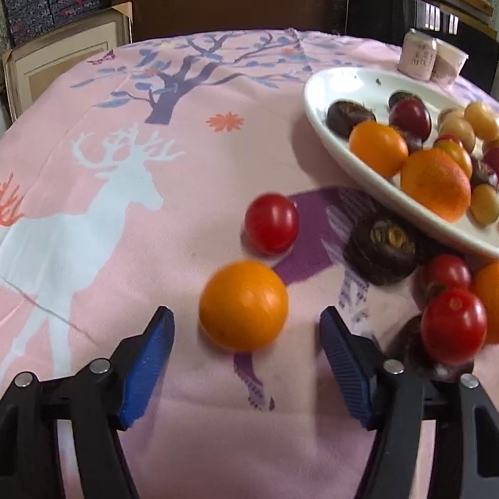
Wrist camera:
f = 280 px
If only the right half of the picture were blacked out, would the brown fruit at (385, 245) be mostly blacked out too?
yes
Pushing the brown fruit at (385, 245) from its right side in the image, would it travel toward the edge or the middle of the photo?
the middle
